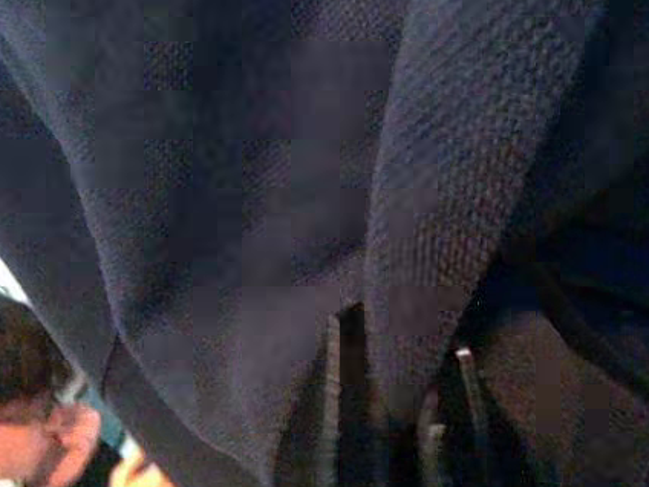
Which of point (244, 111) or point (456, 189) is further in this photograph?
point (244, 111)

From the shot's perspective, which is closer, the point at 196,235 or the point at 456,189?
the point at 456,189

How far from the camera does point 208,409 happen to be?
0.421 feet

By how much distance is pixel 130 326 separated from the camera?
5.04 inches

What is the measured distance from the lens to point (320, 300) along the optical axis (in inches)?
4.06

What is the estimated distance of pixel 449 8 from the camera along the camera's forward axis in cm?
5.9

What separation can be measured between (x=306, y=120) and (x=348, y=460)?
0.05 meters

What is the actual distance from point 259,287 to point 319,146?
1.16 inches

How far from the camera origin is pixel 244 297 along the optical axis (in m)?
0.12

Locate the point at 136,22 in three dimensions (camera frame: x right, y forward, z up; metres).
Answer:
(-0.028, 0.093, 0.033)

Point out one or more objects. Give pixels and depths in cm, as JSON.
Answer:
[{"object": "navy cloth", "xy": [493, 152], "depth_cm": 6.1}]

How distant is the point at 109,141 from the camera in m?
0.10

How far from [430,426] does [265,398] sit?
45 mm

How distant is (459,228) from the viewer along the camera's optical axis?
0.07 metres

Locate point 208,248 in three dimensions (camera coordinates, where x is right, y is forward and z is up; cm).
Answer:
(-2.1, 11.5, -0.1)

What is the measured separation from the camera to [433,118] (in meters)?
0.06
